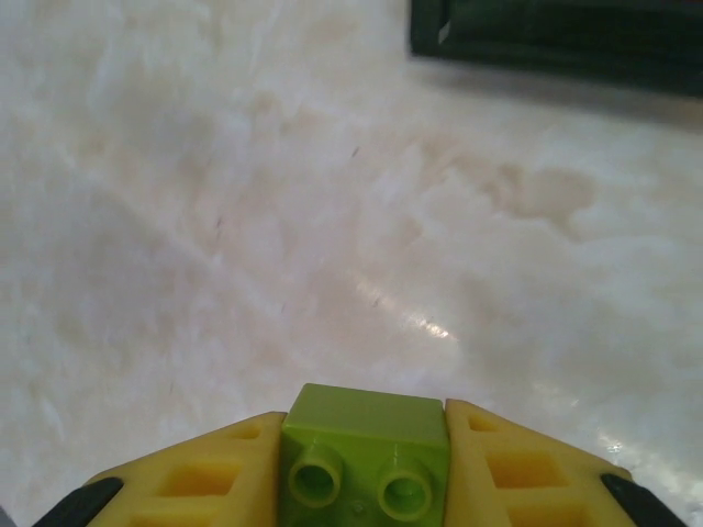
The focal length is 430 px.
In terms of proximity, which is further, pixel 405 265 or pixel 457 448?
pixel 405 265

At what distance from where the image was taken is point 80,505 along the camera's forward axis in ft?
0.19

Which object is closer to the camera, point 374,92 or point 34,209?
point 374,92

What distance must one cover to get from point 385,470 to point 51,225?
272 mm

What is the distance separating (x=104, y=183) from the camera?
25.4cm

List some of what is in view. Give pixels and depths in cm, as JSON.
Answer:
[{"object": "lime green lego", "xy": [366, 434], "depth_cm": 7.7}, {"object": "black bin", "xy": [560, 33], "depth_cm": 15.3}]

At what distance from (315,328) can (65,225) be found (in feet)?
0.57

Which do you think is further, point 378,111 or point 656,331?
point 378,111

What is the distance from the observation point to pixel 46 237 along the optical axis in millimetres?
261

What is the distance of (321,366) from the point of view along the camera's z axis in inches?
7.70

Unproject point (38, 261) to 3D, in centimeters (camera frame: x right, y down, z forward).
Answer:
(-18.9, -0.4, 25.9)

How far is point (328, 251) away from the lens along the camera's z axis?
204 millimetres

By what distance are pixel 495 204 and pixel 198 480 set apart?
15.7 centimetres

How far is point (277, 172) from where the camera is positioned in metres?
0.22

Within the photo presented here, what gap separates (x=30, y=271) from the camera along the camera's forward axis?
25.9 centimetres

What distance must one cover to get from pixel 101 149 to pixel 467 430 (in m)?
0.27

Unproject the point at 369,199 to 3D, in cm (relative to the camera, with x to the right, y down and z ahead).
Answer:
(0.8, -3.2, 20.3)

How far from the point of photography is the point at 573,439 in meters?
0.16
